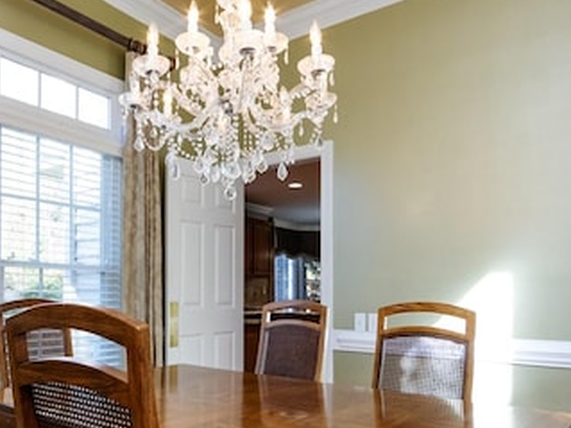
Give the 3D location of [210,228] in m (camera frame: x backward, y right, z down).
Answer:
(-3.73, -0.55, 0.11)

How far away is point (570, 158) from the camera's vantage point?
2.95 metres

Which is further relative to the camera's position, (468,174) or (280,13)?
(280,13)

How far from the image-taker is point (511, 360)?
2909 millimetres

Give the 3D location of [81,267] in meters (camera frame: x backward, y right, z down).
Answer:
(-3.00, -1.23, 0.32)

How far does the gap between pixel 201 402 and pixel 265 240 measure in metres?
6.09

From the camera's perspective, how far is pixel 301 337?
7.92ft

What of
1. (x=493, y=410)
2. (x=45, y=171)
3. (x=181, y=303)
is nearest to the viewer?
(x=493, y=410)

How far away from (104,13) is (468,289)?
273 centimetres

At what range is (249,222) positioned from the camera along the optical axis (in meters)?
7.40

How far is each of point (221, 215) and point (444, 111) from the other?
1.61 m

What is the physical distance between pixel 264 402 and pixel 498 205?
1.97 meters

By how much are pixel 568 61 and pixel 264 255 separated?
16.9 ft

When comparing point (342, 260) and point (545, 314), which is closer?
point (545, 314)

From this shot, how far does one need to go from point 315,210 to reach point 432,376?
18.5 ft

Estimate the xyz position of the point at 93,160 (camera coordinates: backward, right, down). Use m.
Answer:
(-3.19, -1.19, -0.32)

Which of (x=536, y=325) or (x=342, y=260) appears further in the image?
(x=342, y=260)

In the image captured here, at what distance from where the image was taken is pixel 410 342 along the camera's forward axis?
2223 millimetres

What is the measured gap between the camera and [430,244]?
323cm

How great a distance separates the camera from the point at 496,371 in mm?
2944

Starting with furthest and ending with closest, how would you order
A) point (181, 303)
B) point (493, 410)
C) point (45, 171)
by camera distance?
point (181, 303) > point (45, 171) > point (493, 410)

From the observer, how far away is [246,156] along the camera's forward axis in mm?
2278

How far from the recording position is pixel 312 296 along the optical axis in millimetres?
9272
